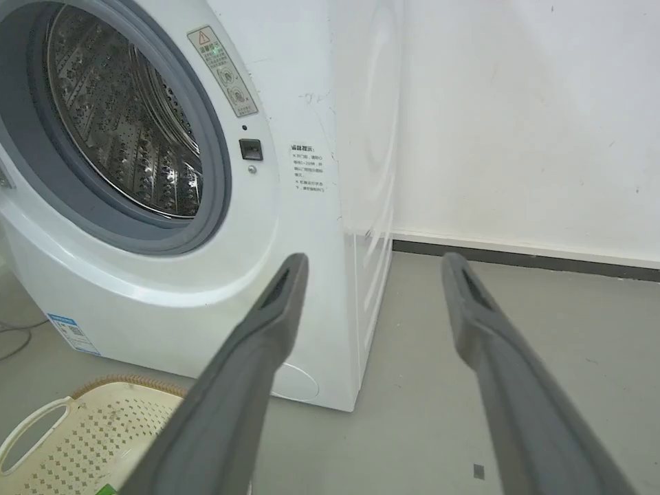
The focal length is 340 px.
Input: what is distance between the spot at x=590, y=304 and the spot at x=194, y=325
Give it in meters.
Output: About 0.882m
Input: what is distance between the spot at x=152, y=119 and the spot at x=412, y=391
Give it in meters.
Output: About 0.745m
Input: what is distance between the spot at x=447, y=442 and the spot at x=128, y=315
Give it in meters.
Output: About 0.581m
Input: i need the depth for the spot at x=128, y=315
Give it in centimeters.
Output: About 60.2cm
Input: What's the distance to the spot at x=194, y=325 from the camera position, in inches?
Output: About 21.9in
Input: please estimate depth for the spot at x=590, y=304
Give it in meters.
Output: About 0.764m
